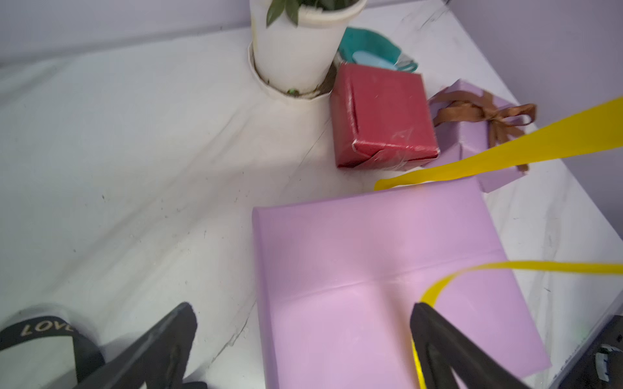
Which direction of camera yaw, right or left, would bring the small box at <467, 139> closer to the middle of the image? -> right
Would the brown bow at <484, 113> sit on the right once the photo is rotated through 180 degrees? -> no
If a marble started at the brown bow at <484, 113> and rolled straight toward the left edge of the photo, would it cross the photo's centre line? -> yes
